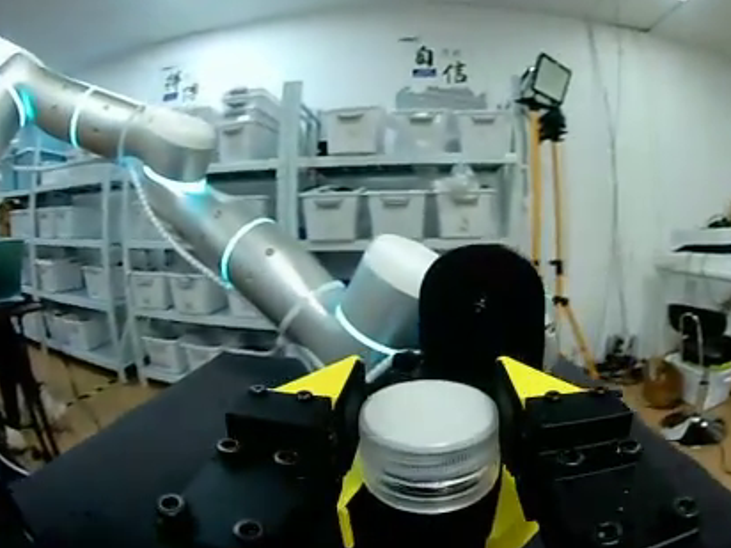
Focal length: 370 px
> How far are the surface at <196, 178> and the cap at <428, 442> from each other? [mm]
483
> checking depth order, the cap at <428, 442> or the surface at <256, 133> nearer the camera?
cap at <428, 442>
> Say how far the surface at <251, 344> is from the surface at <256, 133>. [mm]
1107
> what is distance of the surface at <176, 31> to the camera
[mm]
2296
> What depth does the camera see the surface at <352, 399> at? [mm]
103
